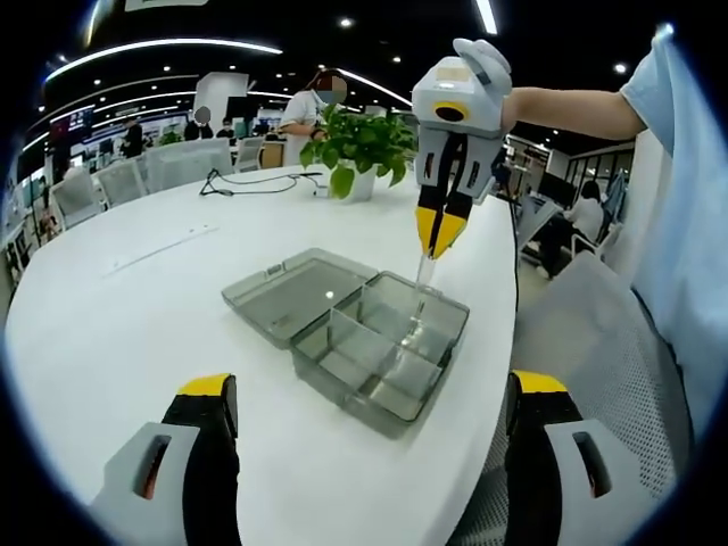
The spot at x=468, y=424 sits 17.5 cm from the camera.
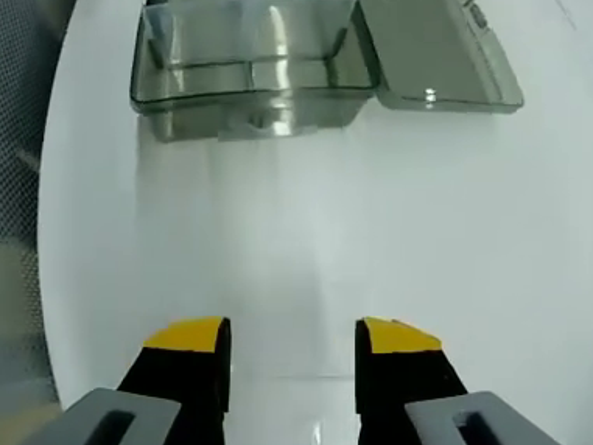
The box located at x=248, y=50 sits 17.9 cm from the camera.
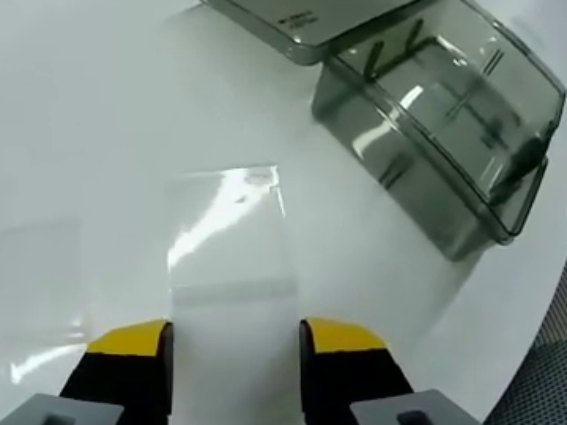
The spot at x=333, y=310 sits 13.7 cm from the camera.
